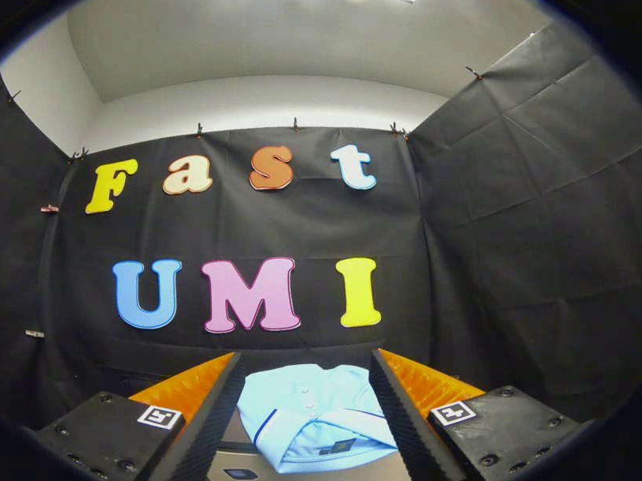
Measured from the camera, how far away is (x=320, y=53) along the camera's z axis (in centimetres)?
166.8

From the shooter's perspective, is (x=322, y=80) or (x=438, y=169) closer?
(x=438, y=169)

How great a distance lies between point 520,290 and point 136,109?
2790mm

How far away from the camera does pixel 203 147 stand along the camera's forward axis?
109.6 centimetres

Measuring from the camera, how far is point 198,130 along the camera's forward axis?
1135 millimetres

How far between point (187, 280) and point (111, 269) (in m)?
0.380

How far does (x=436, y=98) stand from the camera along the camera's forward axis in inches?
85.05

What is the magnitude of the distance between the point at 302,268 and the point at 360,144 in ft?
2.525

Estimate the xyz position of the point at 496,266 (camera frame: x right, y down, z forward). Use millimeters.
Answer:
(588, 95, 720)

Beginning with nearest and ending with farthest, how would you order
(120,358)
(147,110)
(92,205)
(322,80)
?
(120,358) < (92,205) < (147,110) < (322,80)

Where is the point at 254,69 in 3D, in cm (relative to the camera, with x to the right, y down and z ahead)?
(-55.4, -175.9, 175.5)

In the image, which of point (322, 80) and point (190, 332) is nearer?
point (190, 332)

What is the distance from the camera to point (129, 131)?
4.624 ft

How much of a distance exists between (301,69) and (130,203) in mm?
1968

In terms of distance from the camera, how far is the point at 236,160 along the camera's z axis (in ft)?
3.571

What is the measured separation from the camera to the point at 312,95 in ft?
5.887

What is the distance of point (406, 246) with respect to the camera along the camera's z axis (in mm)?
1058

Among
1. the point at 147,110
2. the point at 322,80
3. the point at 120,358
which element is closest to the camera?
the point at 120,358

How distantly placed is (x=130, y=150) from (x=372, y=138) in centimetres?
131.4

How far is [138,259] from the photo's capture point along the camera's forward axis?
2.822ft

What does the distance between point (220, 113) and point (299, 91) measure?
693 millimetres

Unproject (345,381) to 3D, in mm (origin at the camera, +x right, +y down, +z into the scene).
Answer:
(49, 290, 399)

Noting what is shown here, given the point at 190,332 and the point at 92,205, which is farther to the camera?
the point at 92,205
